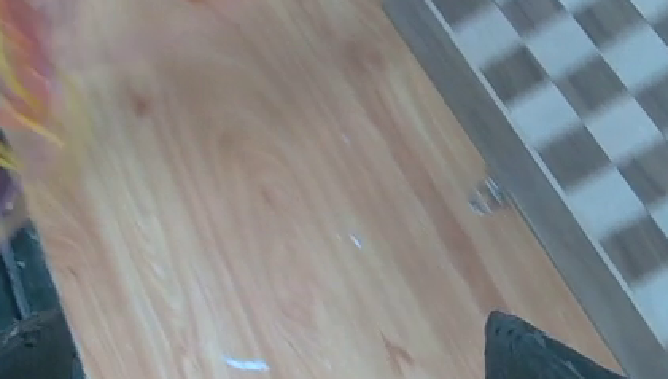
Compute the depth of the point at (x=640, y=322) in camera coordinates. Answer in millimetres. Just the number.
359
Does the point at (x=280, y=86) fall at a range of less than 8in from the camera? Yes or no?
No.
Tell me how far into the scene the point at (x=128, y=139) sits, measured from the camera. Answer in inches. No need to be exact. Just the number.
20
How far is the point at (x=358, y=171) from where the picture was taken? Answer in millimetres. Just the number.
450
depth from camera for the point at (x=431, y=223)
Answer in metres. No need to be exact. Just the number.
0.43
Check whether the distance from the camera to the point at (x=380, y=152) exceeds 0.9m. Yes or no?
No.
